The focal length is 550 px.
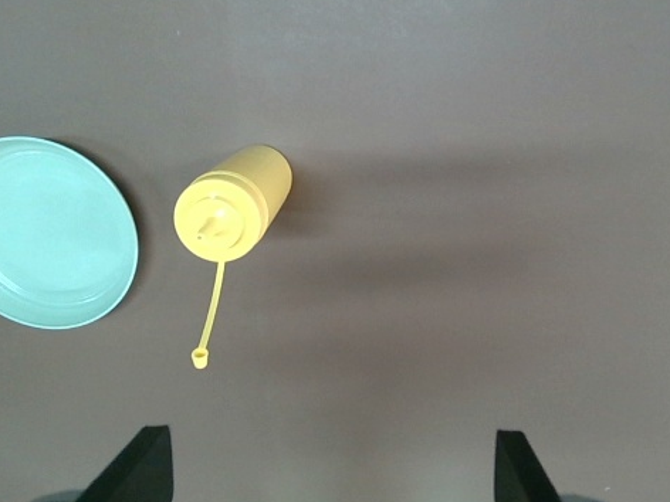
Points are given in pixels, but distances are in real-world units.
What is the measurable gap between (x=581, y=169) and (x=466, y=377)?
25.4cm

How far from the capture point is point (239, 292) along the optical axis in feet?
1.943

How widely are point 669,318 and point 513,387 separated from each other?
7.15 inches

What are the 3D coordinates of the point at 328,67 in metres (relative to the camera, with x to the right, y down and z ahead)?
(-0.005, -0.171, 0.509)

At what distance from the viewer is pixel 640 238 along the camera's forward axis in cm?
53.4

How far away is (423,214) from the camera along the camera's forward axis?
546 millimetres

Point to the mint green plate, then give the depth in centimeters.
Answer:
(36, 231), 58.3 centimeters

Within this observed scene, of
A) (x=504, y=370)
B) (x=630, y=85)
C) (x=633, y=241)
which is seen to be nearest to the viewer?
(x=630, y=85)

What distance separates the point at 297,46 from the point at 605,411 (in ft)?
1.683

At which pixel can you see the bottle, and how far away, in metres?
(233, 203), 0.386 metres

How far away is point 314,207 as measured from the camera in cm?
55.4

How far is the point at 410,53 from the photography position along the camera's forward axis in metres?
0.498

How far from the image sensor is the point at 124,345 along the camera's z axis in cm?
62.6

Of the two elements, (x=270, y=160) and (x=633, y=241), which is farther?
(x=633, y=241)

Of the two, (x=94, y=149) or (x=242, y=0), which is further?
(x=94, y=149)

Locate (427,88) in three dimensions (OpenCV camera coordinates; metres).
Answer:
(0.087, -0.152, 0.507)

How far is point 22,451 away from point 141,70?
1.576 ft

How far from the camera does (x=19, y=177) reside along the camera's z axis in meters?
0.564

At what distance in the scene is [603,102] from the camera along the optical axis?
0.496 m
